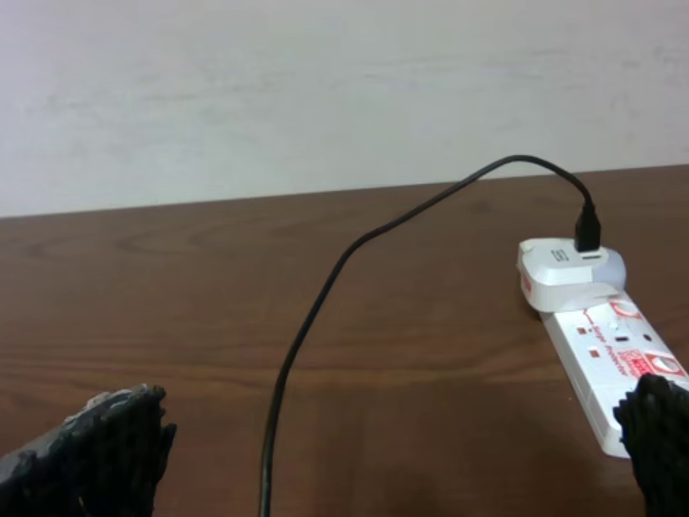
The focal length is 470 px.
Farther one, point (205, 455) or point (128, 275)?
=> Point (128, 275).
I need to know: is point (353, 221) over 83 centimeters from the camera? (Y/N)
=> N.
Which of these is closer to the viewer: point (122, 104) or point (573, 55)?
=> Point (573, 55).
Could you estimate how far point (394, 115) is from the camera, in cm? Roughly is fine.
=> Roughly 57 centimeters.
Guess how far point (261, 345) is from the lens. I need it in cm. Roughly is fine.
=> Roughly 38 centimeters.
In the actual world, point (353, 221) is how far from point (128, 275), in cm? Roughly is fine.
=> Roughly 25 centimeters.
